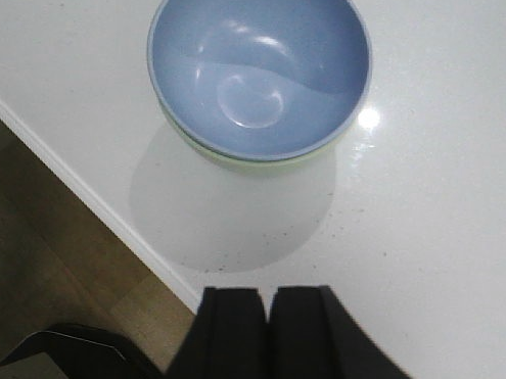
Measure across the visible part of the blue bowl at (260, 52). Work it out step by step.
Physical size ≈ 13.6 cm
Edges: (148, 59), (369, 59)
Size in the image = 369 - 148 = 221 px
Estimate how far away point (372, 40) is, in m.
0.414
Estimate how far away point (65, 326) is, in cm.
107.5
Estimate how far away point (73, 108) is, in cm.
37.9
